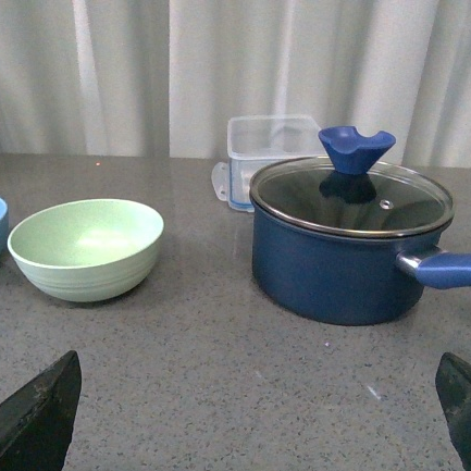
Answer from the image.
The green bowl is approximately 12.1 centimetres in width.
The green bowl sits 42.9 centimetres from the camera.
